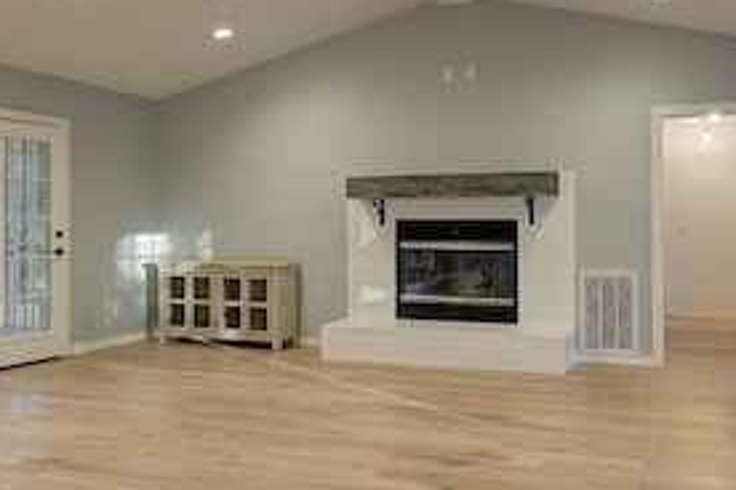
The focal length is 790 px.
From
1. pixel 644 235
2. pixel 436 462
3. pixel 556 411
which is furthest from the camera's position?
pixel 644 235

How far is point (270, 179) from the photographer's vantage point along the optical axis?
7.75m

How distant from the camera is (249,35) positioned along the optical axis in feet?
22.6

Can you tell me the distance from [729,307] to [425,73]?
4881 millimetres

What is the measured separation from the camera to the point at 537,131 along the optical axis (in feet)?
21.8

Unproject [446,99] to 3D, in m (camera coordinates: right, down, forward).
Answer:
(0.72, -1.31, 6.96)

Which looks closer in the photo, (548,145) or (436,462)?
(436,462)

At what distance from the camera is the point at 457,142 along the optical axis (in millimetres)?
6934

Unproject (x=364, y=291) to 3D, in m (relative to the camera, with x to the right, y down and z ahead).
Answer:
(-0.02, 0.41, 7.06)

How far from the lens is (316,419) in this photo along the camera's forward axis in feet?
15.7

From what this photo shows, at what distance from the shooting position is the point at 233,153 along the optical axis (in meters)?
7.92

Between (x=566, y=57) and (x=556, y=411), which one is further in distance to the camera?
(x=566, y=57)

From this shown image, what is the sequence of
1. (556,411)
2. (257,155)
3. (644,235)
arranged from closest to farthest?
(556,411) → (644,235) → (257,155)

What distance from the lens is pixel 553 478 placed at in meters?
3.60

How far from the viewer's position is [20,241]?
686 cm

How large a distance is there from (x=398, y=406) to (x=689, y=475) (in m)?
1.97

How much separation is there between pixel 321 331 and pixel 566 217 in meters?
2.35

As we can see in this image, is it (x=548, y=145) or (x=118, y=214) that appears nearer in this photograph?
(x=548, y=145)

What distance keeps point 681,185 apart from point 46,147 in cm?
700

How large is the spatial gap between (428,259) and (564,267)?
119 cm

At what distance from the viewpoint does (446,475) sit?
367 cm

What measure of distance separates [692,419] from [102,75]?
5680mm

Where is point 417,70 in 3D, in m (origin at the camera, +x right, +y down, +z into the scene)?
(0.46, -1.59, 7.06)
